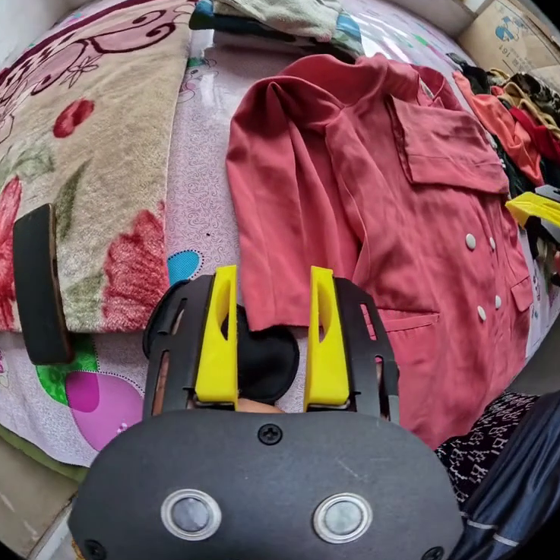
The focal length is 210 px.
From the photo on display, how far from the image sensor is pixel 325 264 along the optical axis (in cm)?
22.7

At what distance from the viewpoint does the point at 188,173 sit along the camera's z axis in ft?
0.72

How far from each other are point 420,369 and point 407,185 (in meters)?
0.25

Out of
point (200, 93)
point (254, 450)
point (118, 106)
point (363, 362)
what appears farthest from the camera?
point (200, 93)

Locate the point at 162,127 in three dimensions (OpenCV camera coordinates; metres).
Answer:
(-0.129, -0.172, 0.178)

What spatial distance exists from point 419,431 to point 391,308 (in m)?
0.20

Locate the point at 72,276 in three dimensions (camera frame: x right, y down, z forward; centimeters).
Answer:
(-22.0, -0.2, 15.9)

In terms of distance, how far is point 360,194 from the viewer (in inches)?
8.77

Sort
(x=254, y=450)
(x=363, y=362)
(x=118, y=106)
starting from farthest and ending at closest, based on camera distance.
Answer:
(x=118, y=106)
(x=363, y=362)
(x=254, y=450)

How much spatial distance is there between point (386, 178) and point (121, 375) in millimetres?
416

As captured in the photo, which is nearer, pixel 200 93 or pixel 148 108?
pixel 148 108

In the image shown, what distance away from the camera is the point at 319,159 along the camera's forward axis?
0.24 meters

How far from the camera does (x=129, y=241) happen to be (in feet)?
0.53

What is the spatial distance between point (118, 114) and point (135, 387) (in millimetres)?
342

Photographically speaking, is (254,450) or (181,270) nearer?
(254,450)

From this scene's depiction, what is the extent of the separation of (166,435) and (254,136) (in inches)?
11.14

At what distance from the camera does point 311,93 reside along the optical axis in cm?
20.4

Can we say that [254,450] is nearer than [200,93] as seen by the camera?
Yes

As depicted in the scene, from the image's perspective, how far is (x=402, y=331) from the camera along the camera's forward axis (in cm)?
23.0

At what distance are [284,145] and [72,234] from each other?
10.61 inches

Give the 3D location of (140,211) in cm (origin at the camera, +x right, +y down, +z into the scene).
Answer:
(-12.7, -6.3, 16.4)

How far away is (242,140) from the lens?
0.716ft

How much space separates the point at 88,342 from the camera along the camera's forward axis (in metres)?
0.19
